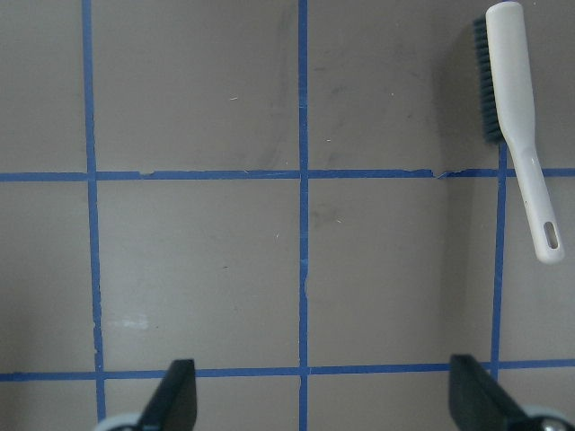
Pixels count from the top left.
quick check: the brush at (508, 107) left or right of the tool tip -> Right
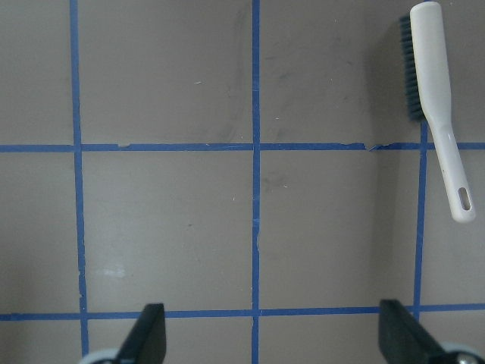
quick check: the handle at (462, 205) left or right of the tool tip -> Right
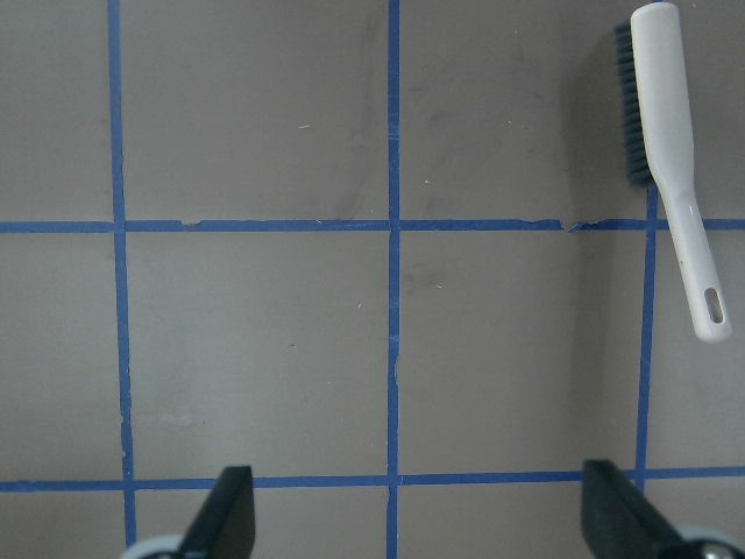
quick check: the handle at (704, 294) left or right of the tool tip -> Right
